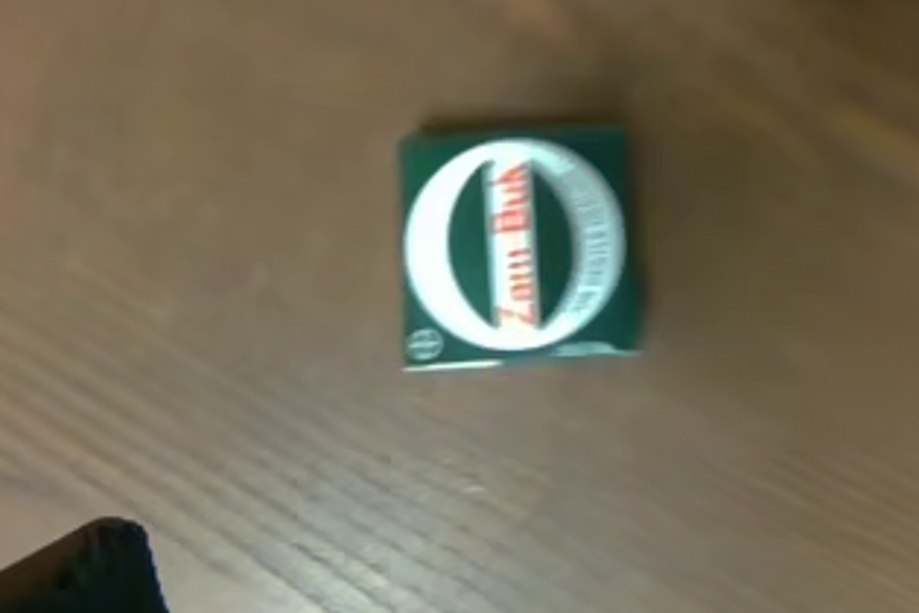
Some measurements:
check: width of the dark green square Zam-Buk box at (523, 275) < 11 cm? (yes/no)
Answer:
yes
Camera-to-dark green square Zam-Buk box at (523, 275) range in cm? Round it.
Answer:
approx. 25 cm
